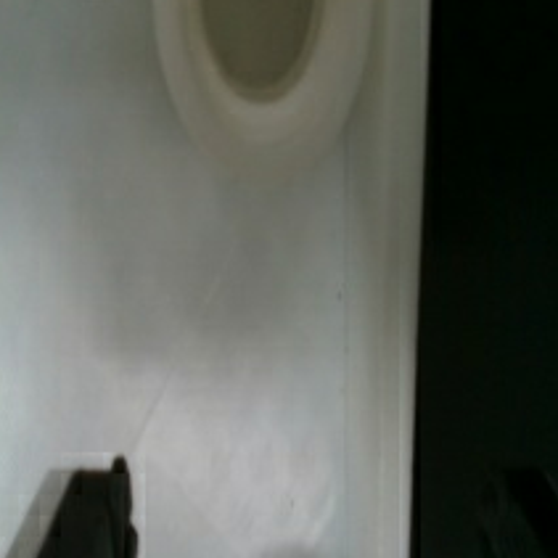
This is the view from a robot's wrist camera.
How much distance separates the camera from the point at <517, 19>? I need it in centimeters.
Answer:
Estimated at 9.4 cm.
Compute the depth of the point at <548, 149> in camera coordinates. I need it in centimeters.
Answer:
Somewhere near 10.2 cm.
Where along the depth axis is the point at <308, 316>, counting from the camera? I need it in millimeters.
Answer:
Its depth is about 103 mm.
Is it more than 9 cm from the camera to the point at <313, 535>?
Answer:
yes
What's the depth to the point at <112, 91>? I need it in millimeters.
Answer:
The point at <112, 91> sits about 88 mm away.
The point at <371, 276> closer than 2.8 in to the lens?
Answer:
no
